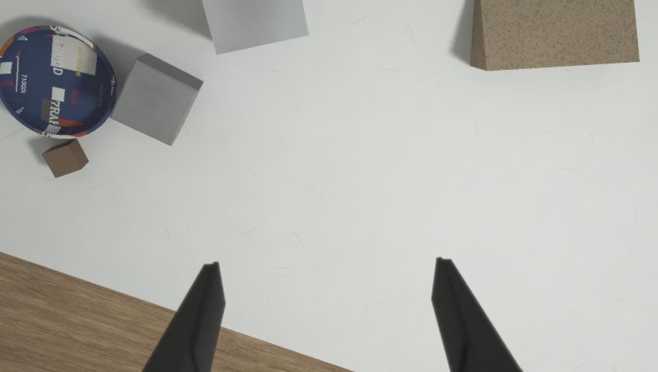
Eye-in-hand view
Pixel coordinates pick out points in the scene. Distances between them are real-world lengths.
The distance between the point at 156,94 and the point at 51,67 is 95 millimetres.
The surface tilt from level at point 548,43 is 21°.
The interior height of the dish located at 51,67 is 13 millimetres.
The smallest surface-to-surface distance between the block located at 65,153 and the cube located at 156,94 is 49 millimetres.
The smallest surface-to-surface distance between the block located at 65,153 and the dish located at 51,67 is 4 millimetres.
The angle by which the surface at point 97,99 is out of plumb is 90°.
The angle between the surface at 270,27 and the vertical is 90°.
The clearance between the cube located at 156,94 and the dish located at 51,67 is 5 millimetres.
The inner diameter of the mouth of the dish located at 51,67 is 79 millimetres.
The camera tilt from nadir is 22°.
